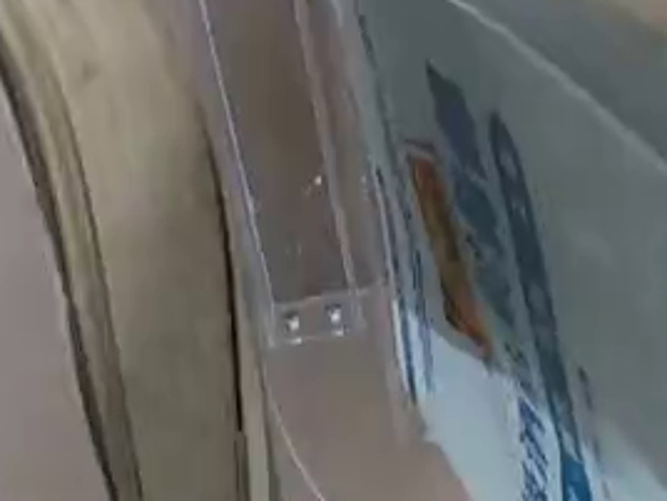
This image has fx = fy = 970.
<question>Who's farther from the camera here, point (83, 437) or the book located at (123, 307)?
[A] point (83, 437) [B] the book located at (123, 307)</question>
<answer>A</answer>
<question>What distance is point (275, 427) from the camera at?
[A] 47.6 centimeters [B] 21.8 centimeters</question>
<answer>A</answer>
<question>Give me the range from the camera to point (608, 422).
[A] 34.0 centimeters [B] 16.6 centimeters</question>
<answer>B</answer>
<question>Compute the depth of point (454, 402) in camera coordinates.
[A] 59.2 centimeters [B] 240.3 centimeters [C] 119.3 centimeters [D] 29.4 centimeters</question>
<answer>D</answer>
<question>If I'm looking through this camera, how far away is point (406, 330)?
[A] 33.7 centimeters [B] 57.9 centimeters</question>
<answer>A</answer>
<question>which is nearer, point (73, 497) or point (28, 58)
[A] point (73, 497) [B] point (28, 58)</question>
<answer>B</answer>
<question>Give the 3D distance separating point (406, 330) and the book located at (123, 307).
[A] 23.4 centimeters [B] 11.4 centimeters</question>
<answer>A</answer>
